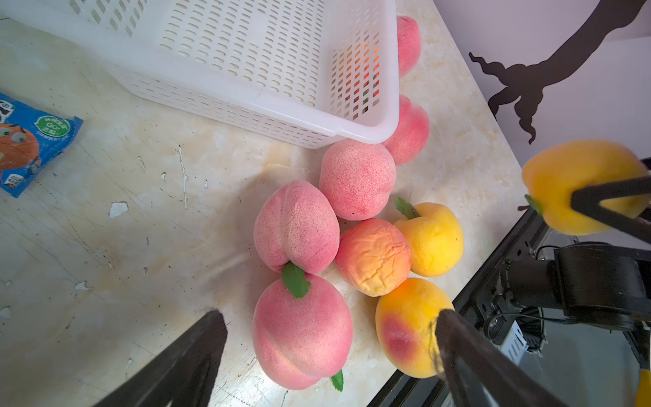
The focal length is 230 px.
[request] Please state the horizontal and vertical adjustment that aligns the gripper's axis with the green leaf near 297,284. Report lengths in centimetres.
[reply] 2.1 cm left, then 3.6 cm down
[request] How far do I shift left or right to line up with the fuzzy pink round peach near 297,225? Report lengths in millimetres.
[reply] 23 mm left
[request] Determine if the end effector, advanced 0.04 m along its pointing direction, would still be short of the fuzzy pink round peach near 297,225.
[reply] Yes
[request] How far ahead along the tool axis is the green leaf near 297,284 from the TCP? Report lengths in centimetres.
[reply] 5.4 cm
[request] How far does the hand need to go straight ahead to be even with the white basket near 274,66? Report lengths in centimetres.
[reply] 25.5 cm
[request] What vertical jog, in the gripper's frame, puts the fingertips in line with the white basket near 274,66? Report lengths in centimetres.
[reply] 9.4 cm up
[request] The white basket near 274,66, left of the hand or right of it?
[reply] Left
